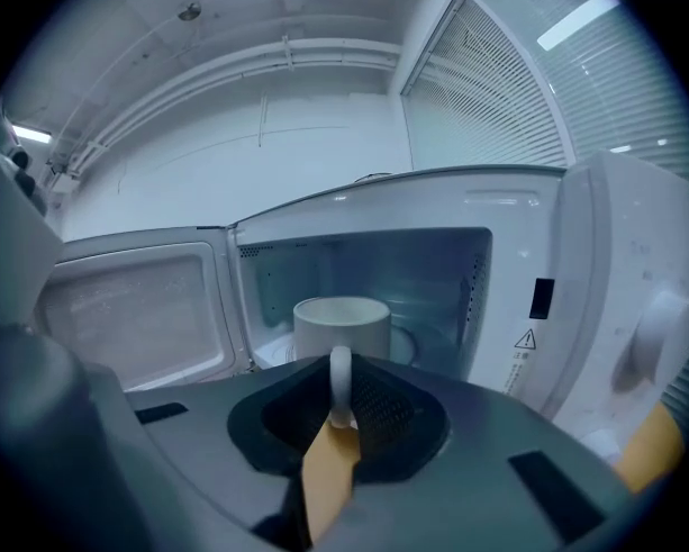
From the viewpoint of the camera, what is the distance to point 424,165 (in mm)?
1047

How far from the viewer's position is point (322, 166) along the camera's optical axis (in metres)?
1.370

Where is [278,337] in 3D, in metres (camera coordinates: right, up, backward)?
(-0.120, -0.113, -0.289)

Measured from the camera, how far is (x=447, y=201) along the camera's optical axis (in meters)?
0.080

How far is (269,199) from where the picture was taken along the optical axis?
1392 mm

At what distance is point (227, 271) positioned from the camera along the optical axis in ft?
0.707

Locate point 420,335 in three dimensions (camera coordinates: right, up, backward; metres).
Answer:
(0.138, -0.108, -0.283)

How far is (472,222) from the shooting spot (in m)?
0.075

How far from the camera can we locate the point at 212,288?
200mm

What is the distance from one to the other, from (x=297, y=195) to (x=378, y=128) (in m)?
1.044

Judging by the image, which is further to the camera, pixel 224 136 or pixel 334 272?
pixel 224 136

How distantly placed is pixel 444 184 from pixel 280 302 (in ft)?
1.009

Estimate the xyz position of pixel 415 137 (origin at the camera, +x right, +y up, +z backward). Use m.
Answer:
(0.571, 1.101, -1.069)

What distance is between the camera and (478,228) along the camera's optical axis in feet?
0.251

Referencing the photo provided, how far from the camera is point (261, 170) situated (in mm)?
1345

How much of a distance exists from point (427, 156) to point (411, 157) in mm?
266

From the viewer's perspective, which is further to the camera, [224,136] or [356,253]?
[224,136]

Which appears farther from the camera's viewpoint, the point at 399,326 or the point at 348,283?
the point at 348,283

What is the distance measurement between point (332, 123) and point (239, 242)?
1.812 m

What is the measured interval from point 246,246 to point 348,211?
0.613ft

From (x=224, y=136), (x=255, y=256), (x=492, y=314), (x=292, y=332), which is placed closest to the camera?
(x=492, y=314)

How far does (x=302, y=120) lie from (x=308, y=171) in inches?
23.41

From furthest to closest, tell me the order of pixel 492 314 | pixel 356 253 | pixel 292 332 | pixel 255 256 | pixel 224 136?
1. pixel 224 136
2. pixel 356 253
3. pixel 292 332
4. pixel 255 256
5. pixel 492 314
